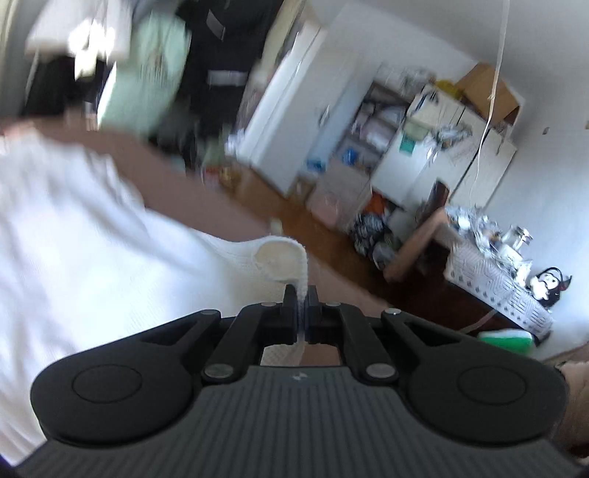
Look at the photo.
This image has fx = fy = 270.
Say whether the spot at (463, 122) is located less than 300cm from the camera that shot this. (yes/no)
yes
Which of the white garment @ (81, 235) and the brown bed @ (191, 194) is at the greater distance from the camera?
The brown bed, I'd say.
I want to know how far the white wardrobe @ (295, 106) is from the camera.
Roughly 298.9cm.
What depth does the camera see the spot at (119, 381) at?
Somewhere near 4.8cm.
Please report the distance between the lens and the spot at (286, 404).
Approximately 5.0cm.
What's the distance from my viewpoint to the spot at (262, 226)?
Looks like 64.7cm.
